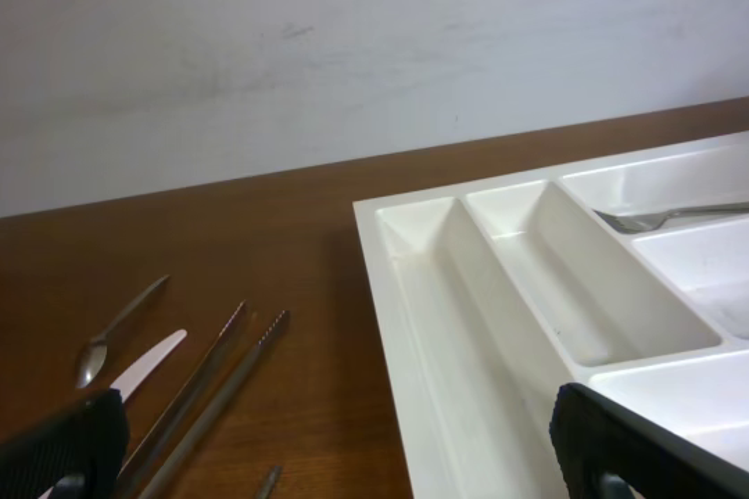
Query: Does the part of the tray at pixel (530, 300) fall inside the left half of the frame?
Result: No
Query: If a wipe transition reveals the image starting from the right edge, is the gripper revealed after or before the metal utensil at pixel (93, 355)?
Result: Before
